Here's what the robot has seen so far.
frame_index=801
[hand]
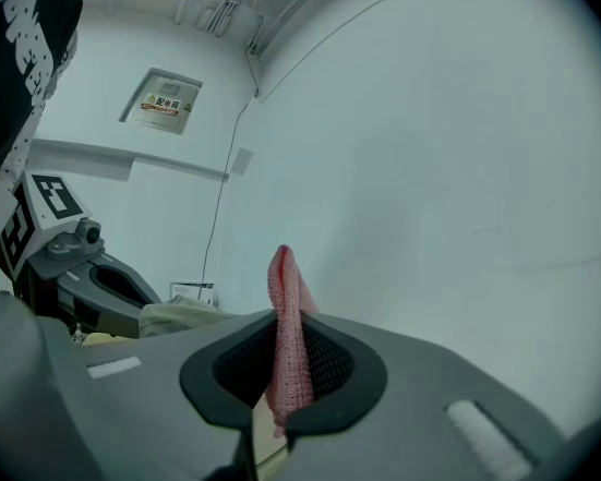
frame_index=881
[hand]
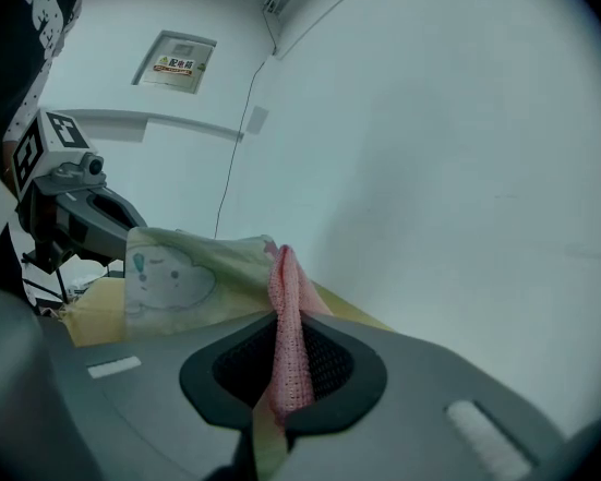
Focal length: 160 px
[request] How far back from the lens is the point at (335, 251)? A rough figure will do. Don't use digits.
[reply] eighteen inches
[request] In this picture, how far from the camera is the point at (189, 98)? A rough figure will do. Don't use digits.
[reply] twenty-eight inches
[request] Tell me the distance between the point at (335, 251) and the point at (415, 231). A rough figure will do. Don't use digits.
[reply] nine inches
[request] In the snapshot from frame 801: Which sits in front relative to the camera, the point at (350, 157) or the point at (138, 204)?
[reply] the point at (350, 157)
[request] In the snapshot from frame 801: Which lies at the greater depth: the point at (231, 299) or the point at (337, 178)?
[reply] the point at (231, 299)
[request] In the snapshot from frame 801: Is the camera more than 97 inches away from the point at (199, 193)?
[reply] no
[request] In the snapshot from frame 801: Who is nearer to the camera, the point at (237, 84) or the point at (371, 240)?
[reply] the point at (371, 240)
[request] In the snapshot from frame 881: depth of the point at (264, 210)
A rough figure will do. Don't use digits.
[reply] thirty-two inches
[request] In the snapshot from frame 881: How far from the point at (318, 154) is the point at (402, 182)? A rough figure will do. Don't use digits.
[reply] thirteen inches
